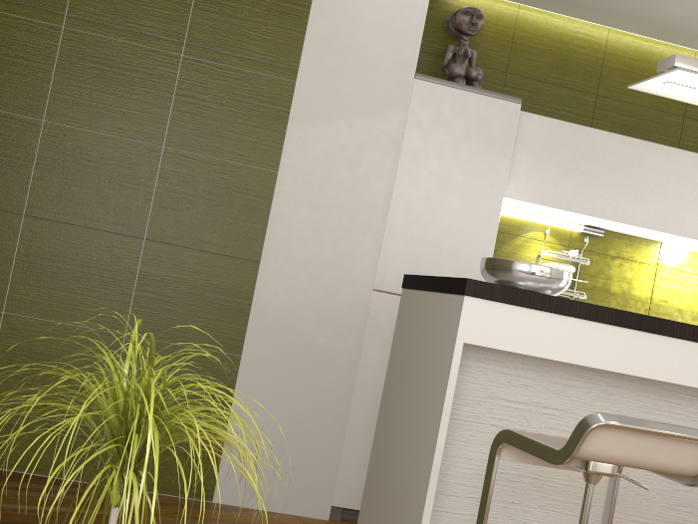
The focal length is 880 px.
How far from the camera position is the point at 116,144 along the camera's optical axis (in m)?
3.78

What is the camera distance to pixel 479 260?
4175 millimetres

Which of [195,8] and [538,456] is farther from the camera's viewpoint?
[195,8]

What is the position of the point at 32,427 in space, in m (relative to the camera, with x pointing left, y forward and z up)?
(1.35, 3.70, -0.71)

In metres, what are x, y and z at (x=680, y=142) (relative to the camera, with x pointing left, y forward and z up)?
(-1.80, 4.93, 0.65)

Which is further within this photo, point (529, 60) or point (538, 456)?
point (529, 60)

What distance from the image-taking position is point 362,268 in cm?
404

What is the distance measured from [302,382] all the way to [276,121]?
3.87ft

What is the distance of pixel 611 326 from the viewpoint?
284 centimetres

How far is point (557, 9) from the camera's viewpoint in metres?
4.61

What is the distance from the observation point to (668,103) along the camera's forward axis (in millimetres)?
4914

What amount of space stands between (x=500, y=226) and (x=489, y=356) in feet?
6.01

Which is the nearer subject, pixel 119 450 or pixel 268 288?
pixel 119 450

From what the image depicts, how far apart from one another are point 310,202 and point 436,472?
5.33 feet

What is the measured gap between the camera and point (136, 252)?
3803mm

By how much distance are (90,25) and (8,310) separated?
4.19 ft

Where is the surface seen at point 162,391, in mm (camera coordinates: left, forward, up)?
(322, 1511, -223)

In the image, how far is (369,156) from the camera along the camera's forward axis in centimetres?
404

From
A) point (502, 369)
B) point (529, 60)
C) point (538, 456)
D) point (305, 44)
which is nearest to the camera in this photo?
point (538, 456)

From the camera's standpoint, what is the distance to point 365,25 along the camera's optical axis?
4.04 meters

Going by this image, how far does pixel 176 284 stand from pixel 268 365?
546mm

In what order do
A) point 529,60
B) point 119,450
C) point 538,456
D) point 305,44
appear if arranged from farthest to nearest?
point 529,60
point 305,44
point 538,456
point 119,450

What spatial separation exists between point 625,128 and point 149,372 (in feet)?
12.8
